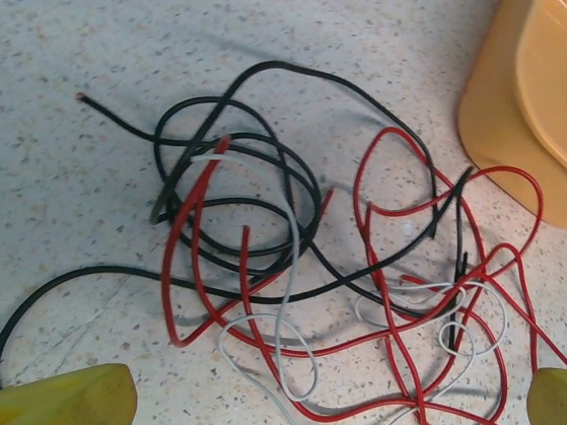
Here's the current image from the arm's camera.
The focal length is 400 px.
To centre the orange bin located at (555,103) in the photo, should the orange bin located at (555,103) be slid right or left, as seen from the camera? -> left
Does the part of the orange bin located at (555,103) fall inside the right half of the frame? -> yes
